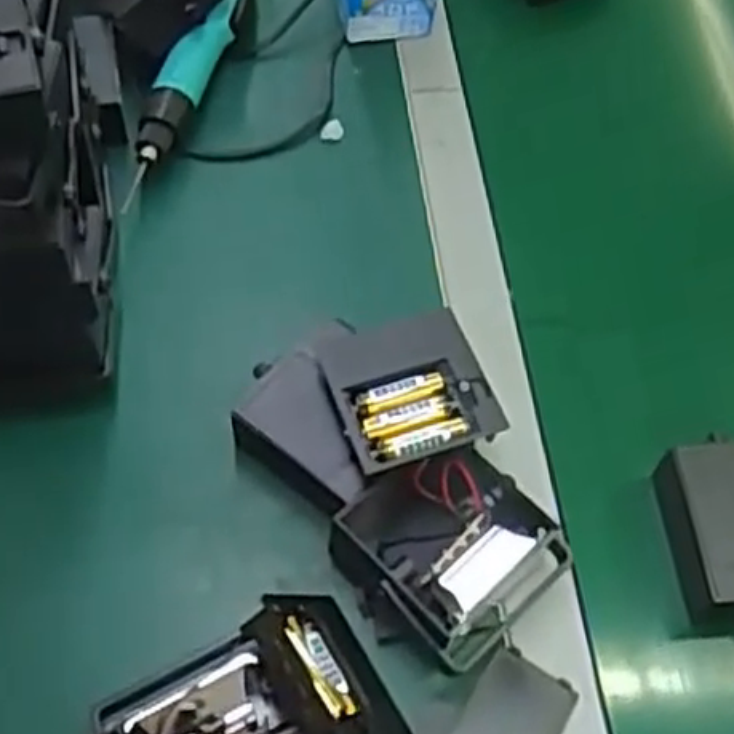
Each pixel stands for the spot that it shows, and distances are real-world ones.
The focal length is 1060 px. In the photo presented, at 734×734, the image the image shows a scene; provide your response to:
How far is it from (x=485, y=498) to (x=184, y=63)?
35.6 cm

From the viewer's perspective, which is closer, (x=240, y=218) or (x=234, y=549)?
(x=234, y=549)

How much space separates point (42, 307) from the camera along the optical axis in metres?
0.527

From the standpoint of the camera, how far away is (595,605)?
4.181 ft

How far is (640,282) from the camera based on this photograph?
116.2 cm

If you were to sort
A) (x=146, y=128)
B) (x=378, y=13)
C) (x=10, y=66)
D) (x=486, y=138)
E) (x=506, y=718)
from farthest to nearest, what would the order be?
(x=486, y=138) → (x=378, y=13) → (x=146, y=128) → (x=506, y=718) → (x=10, y=66)

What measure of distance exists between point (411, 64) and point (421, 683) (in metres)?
0.439

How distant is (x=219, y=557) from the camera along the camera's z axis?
58.1cm

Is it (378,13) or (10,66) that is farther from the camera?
(378,13)

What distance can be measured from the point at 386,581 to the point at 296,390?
0.371ft

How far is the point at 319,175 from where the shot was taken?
2.365 ft

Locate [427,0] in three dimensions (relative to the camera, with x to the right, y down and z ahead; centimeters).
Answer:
(4.4, -26.6, 74.7)

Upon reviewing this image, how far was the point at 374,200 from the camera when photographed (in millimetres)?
716

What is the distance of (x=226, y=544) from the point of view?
1.909 ft

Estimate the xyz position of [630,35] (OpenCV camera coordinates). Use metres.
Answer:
(0.240, -0.302, 0.945)

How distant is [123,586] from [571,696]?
23.7cm

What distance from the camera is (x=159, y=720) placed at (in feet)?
1.652

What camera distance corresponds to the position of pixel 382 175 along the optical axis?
72.2 centimetres

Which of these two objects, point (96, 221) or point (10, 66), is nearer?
point (10, 66)

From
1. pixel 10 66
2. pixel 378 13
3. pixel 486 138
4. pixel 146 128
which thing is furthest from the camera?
pixel 486 138

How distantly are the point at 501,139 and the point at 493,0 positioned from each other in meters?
0.189

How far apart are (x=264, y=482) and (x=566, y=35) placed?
0.554 metres

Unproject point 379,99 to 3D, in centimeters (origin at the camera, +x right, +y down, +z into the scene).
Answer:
(0.9, -19.4, 75.1)
